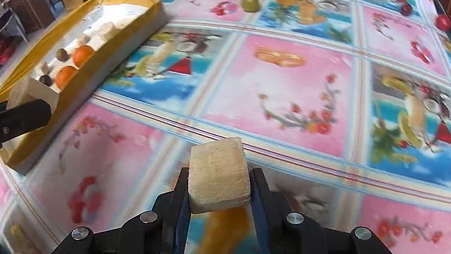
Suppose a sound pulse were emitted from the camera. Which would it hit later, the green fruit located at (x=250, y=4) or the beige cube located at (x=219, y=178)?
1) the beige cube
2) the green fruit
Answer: 2
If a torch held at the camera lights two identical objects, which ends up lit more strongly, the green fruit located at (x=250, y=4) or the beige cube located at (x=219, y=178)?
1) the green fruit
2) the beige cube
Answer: 2
